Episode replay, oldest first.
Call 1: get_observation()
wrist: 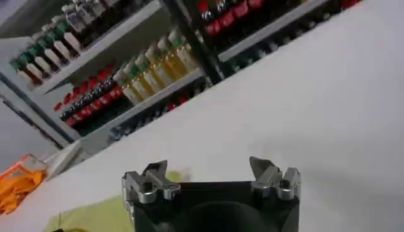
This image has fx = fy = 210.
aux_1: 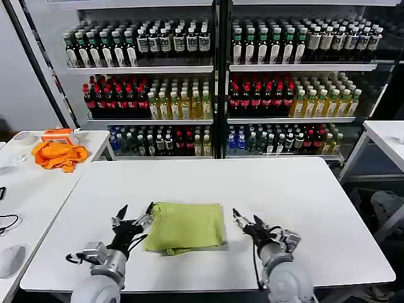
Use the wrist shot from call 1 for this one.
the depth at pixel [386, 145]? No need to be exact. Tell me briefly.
Looks like 8 in.
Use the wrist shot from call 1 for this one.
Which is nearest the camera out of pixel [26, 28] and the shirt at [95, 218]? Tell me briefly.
Pretty sure it's the shirt at [95, 218].
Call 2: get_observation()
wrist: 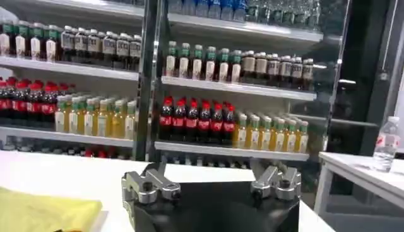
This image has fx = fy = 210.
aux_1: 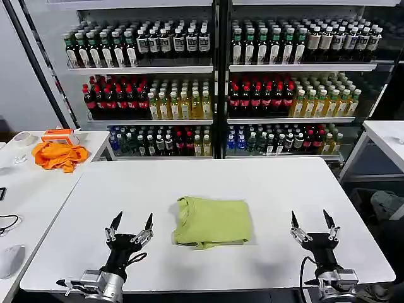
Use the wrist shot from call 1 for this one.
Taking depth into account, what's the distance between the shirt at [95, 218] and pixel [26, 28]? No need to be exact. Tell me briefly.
Looks like 54 in.
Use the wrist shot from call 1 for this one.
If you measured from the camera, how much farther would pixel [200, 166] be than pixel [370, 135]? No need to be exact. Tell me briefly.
That's about 4 in.
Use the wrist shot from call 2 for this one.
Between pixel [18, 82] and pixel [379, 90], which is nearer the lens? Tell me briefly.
I'd say pixel [18, 82].
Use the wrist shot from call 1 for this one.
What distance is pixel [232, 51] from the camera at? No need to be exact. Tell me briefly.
Looks like 39 in.
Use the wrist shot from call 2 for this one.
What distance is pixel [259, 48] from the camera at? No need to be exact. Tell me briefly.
About 54 in from the camera.
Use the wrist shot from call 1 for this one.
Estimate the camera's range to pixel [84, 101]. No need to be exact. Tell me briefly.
Roughly 46 in from the viewpoint.
